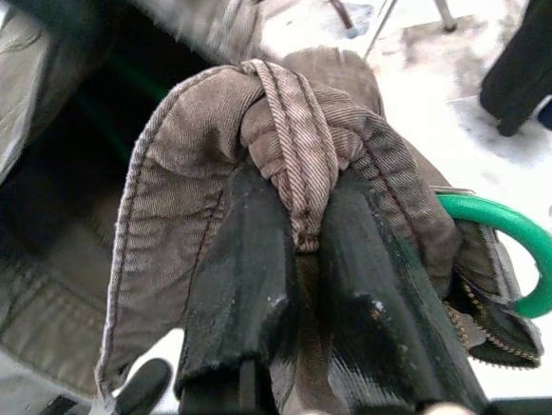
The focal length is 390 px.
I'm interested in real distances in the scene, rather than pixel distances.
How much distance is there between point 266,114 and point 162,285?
6.9cm

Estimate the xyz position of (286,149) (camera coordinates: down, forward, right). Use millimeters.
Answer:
(-11, 71, 2)

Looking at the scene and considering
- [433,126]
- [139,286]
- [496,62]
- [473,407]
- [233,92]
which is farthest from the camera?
[433,126]

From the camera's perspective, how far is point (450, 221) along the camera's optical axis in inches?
3.67

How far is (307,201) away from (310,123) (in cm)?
1.6

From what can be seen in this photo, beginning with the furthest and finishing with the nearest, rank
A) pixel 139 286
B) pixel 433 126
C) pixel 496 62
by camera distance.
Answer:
pixel 433 126
pixel 496 62
pixel 139 286

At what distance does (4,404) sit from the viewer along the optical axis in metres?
0.306

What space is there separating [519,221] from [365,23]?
1156 millimetres

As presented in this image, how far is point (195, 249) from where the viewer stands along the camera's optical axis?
118mm

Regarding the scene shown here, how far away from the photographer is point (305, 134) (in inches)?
2.86

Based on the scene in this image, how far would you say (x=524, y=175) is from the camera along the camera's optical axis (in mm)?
848

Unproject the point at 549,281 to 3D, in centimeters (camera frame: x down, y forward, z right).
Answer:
(1.7, 9.1, 6.5)

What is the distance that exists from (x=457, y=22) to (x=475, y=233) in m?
1.195

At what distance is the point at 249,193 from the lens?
2.80 inches

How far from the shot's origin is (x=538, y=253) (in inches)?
3.51

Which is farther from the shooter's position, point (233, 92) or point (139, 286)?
point (139, 286)

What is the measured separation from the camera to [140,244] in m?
0.105

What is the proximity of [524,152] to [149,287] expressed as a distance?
3.220 feet

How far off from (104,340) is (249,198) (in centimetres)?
8.2

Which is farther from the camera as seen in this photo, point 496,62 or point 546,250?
point 496,62

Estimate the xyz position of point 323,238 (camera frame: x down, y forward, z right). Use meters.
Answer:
(0.005, 0.067, 0.008)

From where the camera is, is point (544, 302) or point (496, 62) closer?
point (544, 302)

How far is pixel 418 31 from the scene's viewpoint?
3.495 feet
